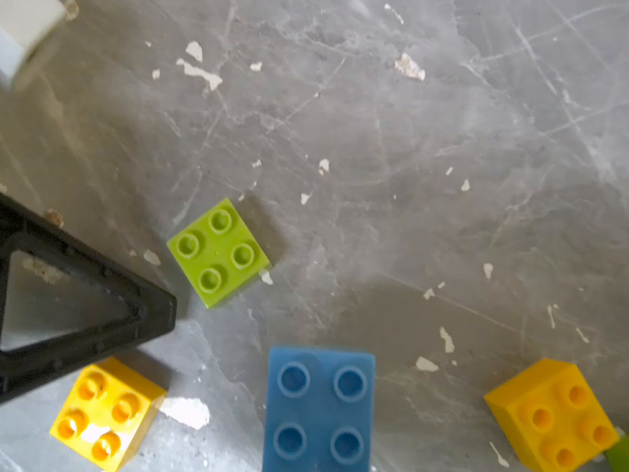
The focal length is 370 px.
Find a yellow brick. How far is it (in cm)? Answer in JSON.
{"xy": [109, 411], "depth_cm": 14.6}
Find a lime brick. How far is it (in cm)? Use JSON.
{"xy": [219, 250], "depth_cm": 15.2}
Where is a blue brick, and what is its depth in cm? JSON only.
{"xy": [318, 456], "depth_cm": 9.3}
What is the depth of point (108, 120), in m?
0.18
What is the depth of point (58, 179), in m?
0.18
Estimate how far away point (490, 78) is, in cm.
17.4
